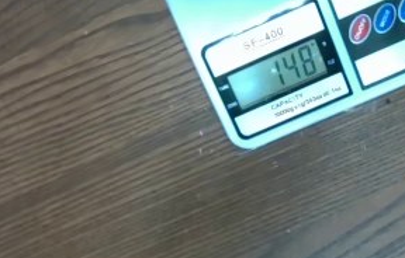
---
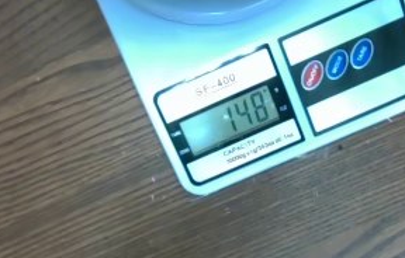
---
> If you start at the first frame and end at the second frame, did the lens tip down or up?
up
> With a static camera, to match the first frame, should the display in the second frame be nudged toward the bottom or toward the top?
toward the top
